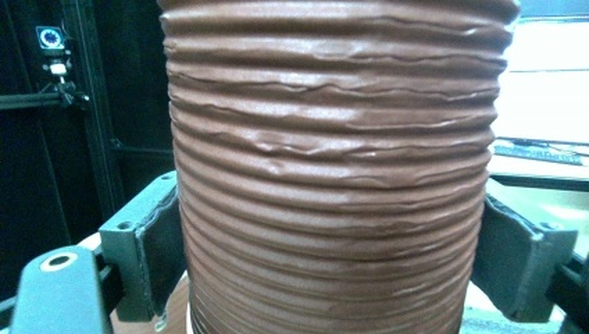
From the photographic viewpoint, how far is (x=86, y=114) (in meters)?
1.183

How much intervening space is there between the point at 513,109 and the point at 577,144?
1.030 ft

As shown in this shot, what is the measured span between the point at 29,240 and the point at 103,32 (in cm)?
81.0

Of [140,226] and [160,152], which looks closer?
[140,226]

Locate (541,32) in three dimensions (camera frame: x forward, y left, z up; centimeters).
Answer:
(142.7, -117.7, 63.7)

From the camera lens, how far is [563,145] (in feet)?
4.861

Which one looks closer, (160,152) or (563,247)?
(563,247)

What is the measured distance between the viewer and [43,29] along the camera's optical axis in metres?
1.048

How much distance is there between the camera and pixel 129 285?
2.77 inches

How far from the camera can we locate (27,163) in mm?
1039

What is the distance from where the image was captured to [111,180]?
1.282 m

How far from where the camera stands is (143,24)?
1157 mm

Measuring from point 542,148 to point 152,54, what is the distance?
185.7 centimetres

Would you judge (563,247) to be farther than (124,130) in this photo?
No

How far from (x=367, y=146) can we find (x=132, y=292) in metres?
0.064

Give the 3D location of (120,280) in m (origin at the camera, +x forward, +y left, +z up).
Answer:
(0.070, 0.040, -0.026)

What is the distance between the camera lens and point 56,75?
1.094 meters

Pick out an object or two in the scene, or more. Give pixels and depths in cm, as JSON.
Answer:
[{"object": "brown ribbed paper cup", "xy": [334, 183], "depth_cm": 5.1}]
